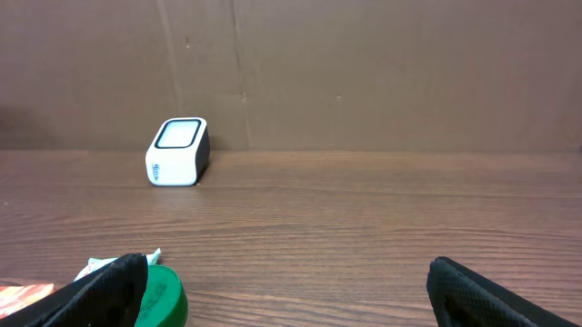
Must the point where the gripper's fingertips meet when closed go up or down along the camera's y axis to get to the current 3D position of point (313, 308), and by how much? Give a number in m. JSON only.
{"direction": "down", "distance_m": 0.108}

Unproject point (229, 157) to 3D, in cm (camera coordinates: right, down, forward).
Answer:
(-12.3, -1.0, 61.9)

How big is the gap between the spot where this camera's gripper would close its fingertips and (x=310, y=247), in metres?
0.281

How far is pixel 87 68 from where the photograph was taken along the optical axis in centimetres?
62.3

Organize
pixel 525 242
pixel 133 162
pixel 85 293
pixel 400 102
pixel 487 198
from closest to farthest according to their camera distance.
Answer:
pixel 85 293, pixel 525 242, pixel 487 198, pixel 400 102, pixel 133 162

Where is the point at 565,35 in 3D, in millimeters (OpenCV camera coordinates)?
(460, -210, 487)

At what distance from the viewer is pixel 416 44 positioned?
0.519 meters

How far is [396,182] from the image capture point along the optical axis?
49.8 centimetres

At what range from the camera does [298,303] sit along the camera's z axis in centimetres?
29.4

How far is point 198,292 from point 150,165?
0.272 meters

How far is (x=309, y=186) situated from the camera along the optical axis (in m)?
0.499

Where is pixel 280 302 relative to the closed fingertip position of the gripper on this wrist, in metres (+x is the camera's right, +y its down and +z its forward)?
(-0.008, 0.106, 0.202)

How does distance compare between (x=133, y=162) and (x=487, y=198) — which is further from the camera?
(x=133, y=162)

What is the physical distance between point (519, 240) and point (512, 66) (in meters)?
0.327

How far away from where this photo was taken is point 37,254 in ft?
1.232

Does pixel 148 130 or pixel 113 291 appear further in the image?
pixel 148 130

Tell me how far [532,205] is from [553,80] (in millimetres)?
257

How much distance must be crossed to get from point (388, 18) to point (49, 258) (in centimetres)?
61.9

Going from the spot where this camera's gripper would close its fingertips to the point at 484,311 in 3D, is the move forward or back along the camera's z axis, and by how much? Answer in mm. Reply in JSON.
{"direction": "back", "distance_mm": 27}

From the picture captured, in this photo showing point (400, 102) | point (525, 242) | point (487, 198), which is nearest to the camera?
point (525, 242)

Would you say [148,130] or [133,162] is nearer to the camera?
[133,162]

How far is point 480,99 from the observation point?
54.4 centimetres

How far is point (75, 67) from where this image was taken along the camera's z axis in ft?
2.053

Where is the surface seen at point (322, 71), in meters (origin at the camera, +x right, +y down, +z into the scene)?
(0.065, -0.174, 0.561)

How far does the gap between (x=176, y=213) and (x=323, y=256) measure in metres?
0.233

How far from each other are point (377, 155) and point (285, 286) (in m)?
0.365

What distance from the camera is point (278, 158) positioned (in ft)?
1.978
